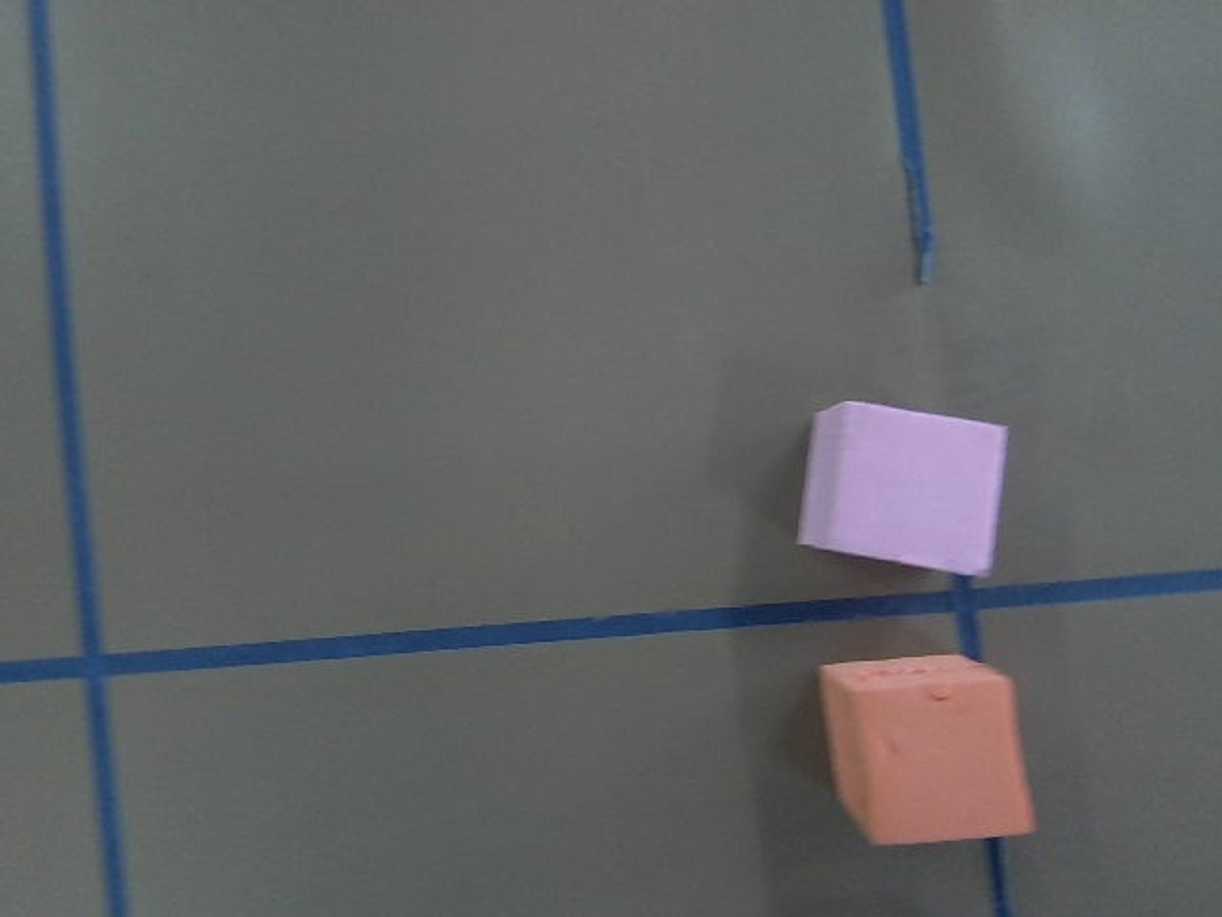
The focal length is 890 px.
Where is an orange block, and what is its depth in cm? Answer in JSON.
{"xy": [923, 726], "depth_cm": 33.5}
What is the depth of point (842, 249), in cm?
40.7
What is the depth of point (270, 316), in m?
0.41
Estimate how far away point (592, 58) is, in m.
0.41
